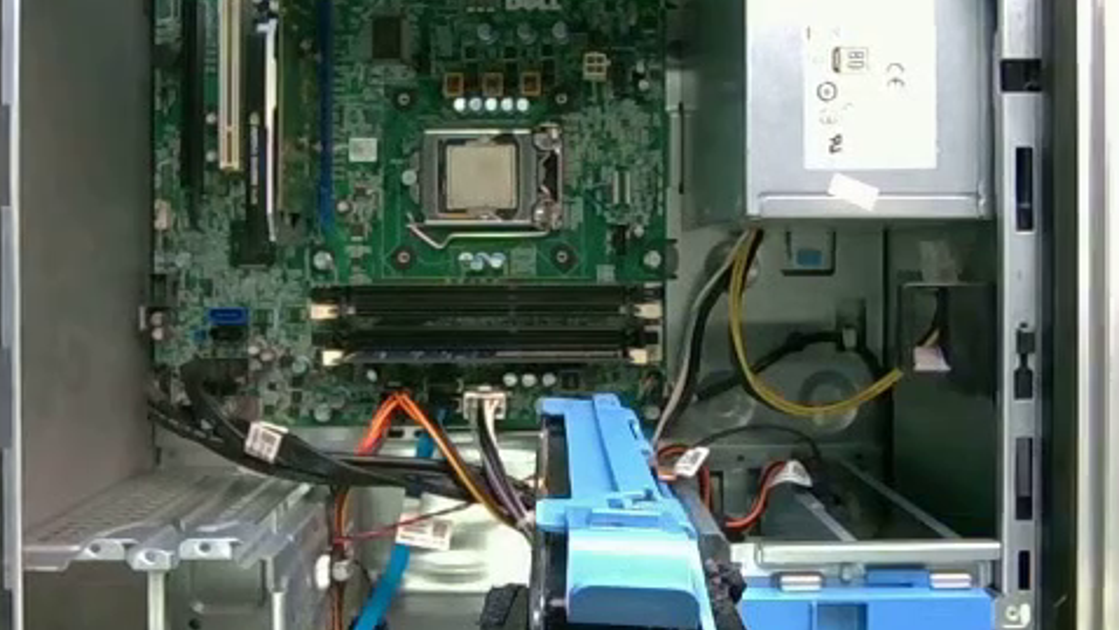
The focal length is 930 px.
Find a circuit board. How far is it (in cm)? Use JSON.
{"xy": [464, 99], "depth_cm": 43.8}
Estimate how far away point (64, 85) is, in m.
0.352
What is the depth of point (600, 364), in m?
0.439
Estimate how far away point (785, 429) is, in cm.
43.7
